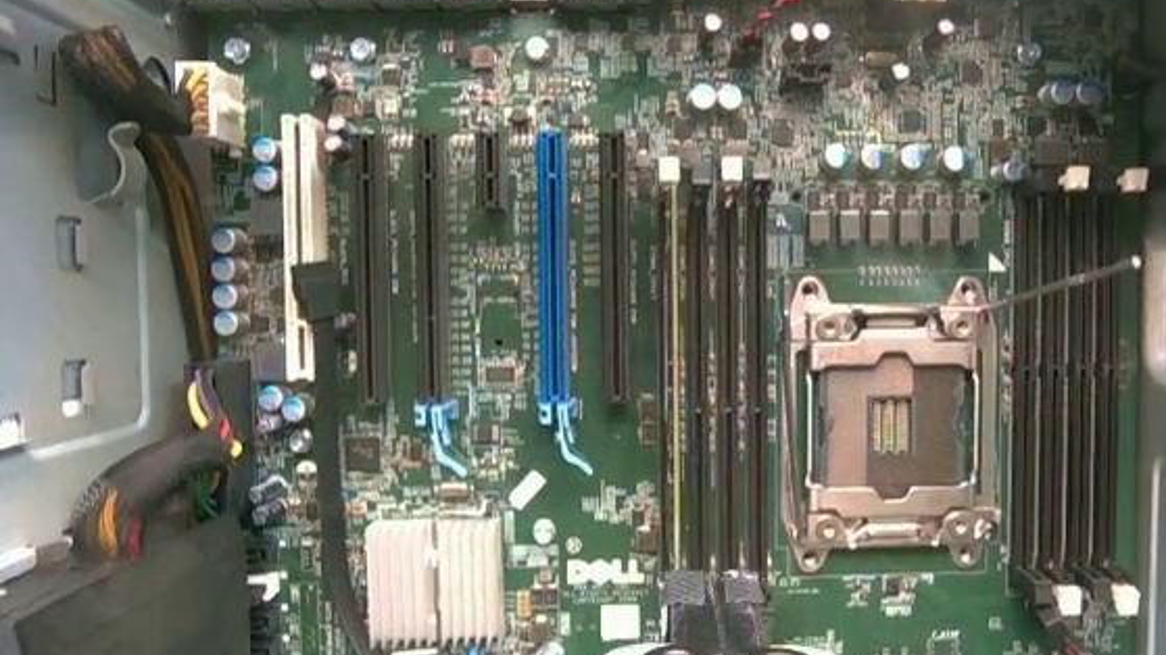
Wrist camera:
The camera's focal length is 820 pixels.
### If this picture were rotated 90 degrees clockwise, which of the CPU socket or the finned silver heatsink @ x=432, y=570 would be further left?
the finned silver heatsink

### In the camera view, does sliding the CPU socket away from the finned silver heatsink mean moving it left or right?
right

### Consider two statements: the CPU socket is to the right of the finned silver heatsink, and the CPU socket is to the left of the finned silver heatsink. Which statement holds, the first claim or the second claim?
the first claim

